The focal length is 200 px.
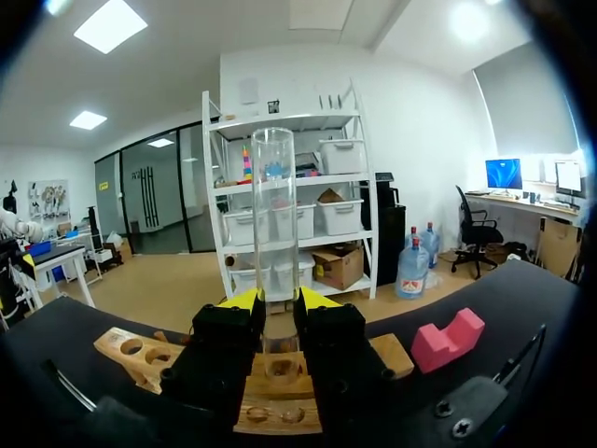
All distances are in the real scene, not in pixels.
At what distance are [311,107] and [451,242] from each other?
7.468 feet

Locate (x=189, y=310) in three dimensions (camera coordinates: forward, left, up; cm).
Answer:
(149.3, 86.8, -84.1)

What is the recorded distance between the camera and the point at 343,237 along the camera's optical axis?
4.292ft

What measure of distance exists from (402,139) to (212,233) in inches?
120.07

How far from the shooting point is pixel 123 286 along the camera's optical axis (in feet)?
6.00

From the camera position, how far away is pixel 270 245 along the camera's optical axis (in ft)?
0.32

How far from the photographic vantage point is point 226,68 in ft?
5.05

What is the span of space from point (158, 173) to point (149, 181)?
25.8 centimetres

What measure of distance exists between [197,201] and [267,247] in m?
3.34

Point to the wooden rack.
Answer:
[125, 353]

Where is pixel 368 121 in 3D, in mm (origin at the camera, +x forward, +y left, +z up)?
(1642, -811, 934)

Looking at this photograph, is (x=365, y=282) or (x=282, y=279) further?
(x=365, y=282)

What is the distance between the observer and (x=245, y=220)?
129.7 cm

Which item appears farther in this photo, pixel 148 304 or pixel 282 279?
pixel 148 304

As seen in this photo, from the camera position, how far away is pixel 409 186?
1.73 m

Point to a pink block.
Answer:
(446, 338)

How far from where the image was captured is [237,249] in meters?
1.32

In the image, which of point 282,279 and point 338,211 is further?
point 338,211

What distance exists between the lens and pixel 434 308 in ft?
0.69
